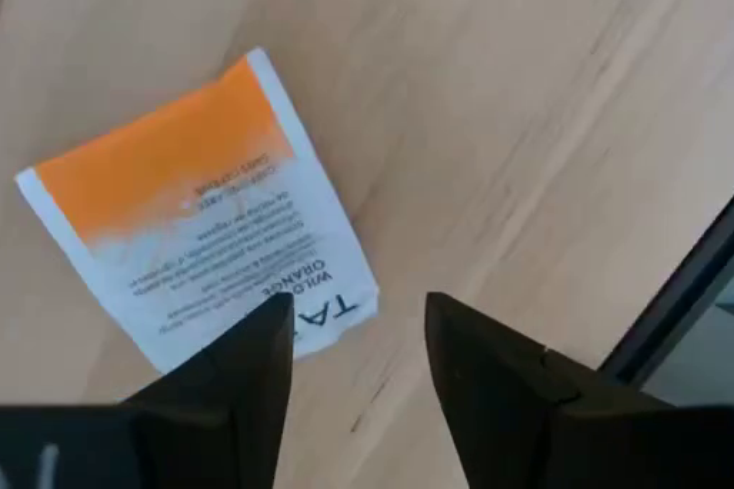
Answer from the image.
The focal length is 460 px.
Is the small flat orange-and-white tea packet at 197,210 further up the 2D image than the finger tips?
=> yes
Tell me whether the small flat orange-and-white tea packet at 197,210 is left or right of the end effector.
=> left
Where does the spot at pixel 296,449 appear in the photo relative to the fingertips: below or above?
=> below
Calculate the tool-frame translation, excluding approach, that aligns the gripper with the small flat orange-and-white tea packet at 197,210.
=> 1.6 inches to the left and 0.8 inches up
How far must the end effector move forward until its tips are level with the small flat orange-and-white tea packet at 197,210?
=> 0.7 inches
